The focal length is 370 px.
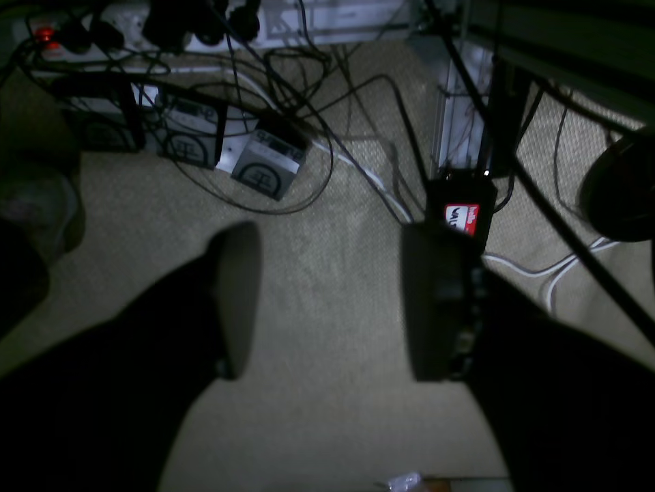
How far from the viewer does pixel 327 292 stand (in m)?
0.791

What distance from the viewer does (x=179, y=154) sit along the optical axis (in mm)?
598

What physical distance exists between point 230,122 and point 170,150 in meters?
0.107

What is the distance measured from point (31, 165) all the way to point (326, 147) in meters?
0.489

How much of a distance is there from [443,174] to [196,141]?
1.257 ft

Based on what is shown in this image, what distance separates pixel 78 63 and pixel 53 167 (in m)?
0.225

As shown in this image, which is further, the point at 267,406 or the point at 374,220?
the point at 267,406

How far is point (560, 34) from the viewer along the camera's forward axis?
220mm

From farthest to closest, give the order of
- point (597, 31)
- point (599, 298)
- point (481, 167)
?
1. point (599, 298)
2. point (481, 167)
3. point (597, 31)

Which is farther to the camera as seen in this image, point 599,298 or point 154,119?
point 599,298

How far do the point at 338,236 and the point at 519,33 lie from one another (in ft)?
1.576

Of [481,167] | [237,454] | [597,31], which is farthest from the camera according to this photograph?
[237,454]

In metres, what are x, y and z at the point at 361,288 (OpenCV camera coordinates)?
(0.073, 0.090, 0.781)

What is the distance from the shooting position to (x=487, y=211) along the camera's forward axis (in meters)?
0.576

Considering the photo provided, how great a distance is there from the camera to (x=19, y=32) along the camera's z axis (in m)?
0.445

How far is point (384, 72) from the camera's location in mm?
542

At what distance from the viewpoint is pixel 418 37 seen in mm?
452

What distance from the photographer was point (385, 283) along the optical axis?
2.527ft

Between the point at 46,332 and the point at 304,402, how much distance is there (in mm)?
681

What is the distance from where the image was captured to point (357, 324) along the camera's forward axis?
0.840 m

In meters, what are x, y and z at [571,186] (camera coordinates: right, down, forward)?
(0.451, -0.109, 0.672)

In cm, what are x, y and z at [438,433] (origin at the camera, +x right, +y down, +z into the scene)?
(32.2, 54.4, 105.9)

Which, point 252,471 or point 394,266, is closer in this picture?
point 394,266
